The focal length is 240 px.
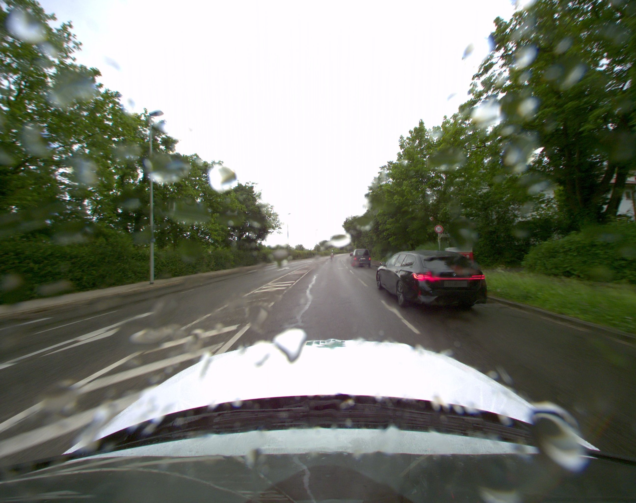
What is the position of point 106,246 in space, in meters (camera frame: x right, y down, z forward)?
(-11.62, -0.19, 12.83)

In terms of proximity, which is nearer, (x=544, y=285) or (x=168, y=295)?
(x=544, y=285)

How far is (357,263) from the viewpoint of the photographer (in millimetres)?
24225

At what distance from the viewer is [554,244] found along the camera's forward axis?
912cm

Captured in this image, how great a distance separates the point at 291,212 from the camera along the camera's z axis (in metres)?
51.6

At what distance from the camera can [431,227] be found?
19.1m

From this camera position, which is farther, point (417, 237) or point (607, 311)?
point (417, 237)

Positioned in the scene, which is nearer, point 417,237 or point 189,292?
point 189,292

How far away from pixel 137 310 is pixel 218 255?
18814 mm

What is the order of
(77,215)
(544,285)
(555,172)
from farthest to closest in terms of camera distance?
(77,215), (555,172), (544,285)

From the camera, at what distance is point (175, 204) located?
1961 centimetres

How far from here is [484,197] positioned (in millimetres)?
16228

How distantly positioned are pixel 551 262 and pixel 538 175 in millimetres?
5345

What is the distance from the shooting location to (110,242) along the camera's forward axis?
1321 centimetres

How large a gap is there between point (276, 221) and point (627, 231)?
35.1 m

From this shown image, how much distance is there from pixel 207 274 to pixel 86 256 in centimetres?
752

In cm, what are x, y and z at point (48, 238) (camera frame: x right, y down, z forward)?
(-1150, -49, 998)

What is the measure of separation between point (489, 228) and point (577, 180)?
549 centimetres

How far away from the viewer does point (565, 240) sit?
28.5 feet

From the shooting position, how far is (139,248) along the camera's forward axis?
51.3ft

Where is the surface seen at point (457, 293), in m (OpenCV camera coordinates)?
(2.86, 0.90, 5.02)

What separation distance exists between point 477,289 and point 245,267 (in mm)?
24447

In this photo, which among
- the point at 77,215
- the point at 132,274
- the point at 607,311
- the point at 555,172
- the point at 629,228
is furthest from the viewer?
the point at 132,274
